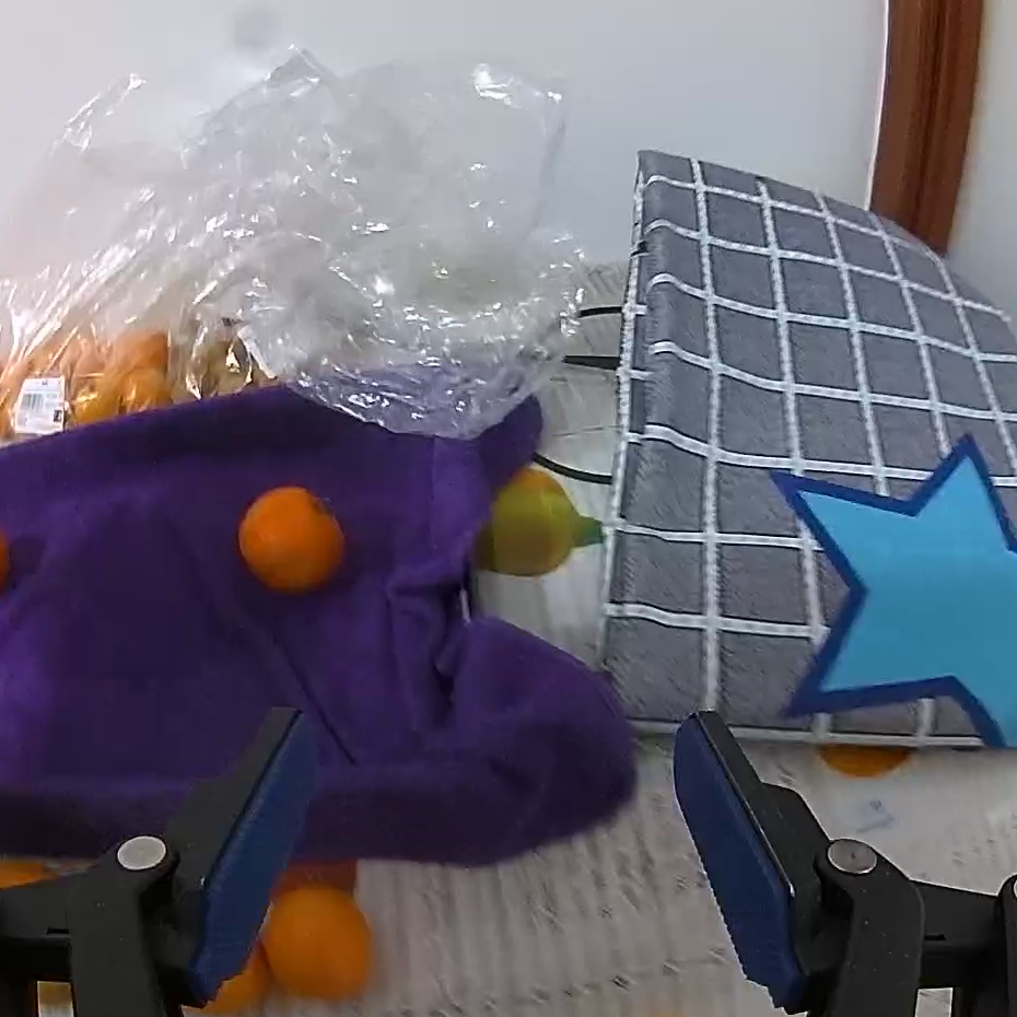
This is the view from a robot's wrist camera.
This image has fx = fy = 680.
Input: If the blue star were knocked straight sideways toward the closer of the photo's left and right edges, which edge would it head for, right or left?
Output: right
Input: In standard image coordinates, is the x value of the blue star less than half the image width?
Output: no
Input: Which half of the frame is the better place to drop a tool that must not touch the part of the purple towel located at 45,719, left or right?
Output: right
